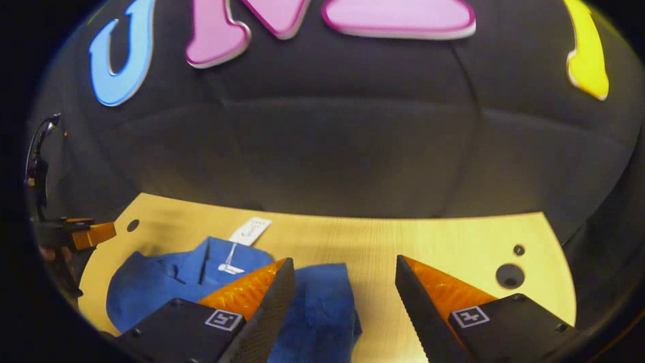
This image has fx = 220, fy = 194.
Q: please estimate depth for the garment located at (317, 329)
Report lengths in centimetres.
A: 20.6 cm
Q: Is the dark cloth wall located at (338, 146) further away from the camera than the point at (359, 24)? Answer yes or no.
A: yes
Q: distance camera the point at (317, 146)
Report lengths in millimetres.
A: 295 mm
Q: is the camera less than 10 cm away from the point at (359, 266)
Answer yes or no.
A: no
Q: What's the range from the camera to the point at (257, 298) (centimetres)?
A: 9.2 cm
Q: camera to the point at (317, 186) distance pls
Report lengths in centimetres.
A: 35.0 cm
